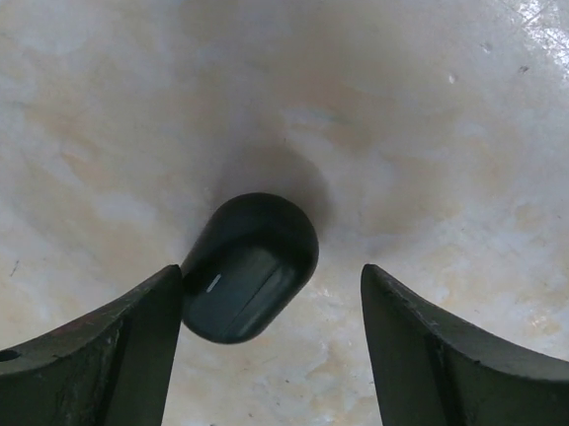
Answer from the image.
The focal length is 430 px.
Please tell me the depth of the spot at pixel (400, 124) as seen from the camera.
Approximately 5.2 inches.

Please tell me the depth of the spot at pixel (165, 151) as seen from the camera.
Approximately 5.9 inches.

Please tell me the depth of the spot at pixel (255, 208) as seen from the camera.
Approximately 5.5 inches.

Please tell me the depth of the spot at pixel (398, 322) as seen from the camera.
Approximately 4.0 inches.

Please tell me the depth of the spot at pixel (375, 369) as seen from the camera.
Approximately 5.0 inches.

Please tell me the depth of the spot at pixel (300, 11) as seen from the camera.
Approximately 4.7 inches.

